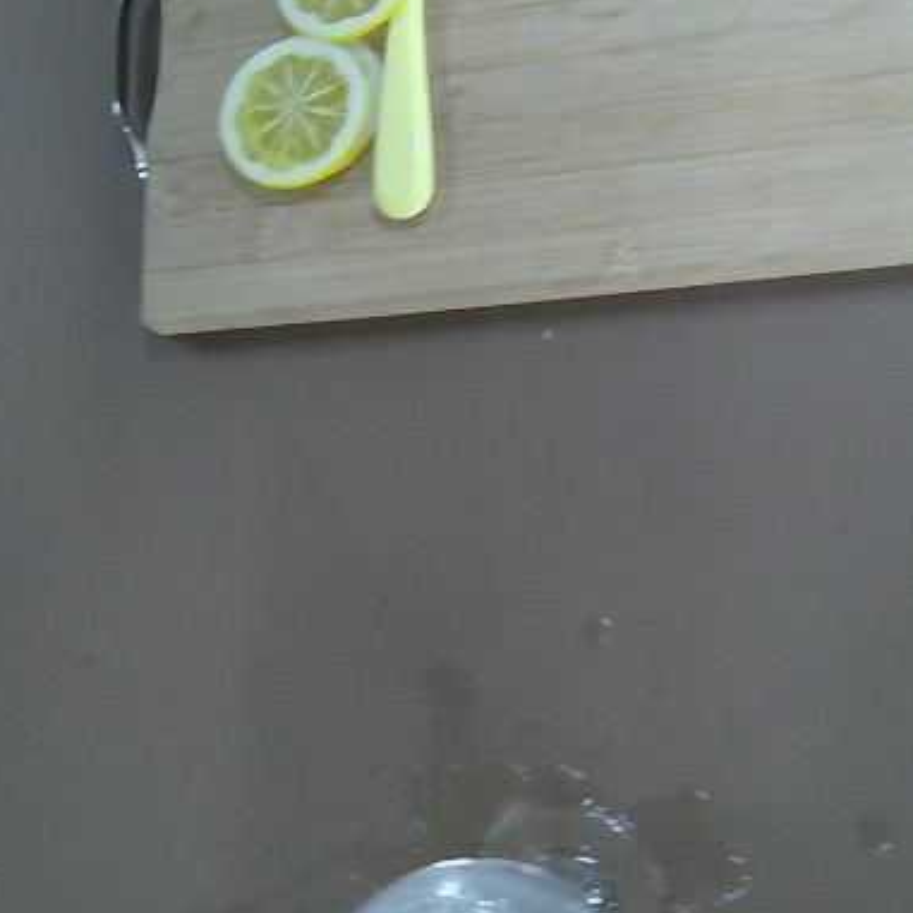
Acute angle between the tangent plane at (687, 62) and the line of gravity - 89°
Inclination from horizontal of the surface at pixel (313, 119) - 2°
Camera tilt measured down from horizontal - 73°
